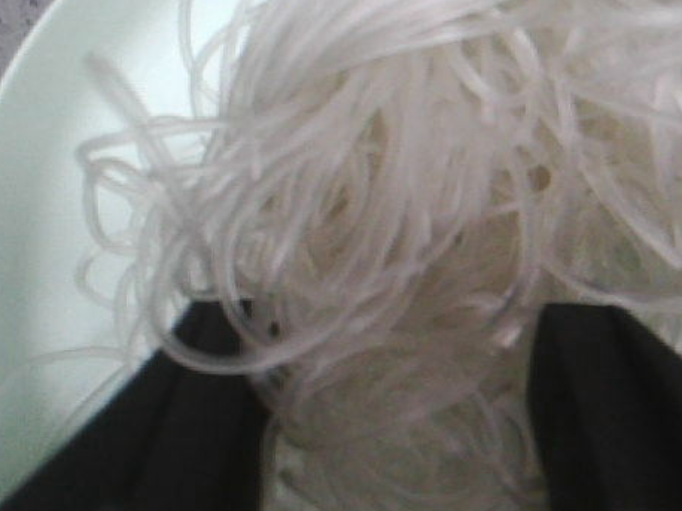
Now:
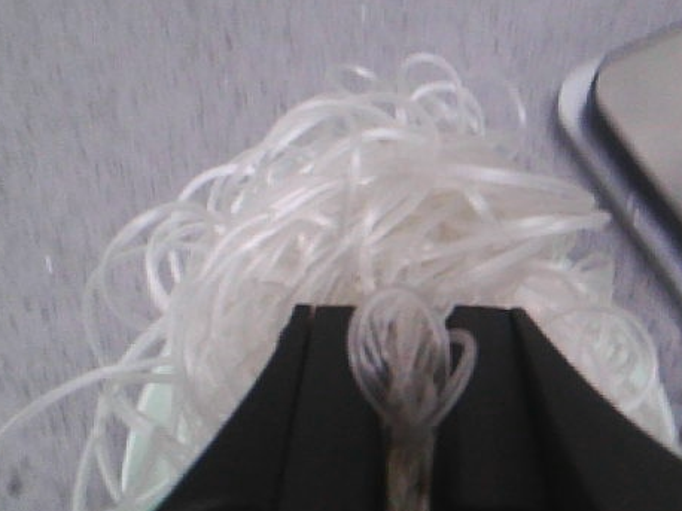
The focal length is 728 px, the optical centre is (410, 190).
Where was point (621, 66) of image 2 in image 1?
out of view
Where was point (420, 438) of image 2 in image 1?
moved
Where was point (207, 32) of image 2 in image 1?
out of view
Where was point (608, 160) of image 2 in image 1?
out of view
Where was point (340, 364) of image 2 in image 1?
on the gripper
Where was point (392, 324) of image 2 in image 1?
moved
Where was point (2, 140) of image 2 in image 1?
out of view
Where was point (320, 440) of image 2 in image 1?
on the gripper
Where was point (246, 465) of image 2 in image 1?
on the gripper
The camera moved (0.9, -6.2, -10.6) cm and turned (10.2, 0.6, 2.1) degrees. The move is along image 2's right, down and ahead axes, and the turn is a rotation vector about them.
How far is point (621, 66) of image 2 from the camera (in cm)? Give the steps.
In image 1: out of view, so can't triangulate
Depth: about 30.1 cm
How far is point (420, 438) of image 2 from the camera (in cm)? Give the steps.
In image 1: it moved, so can't triangulate
Depth: about 9.5 cm
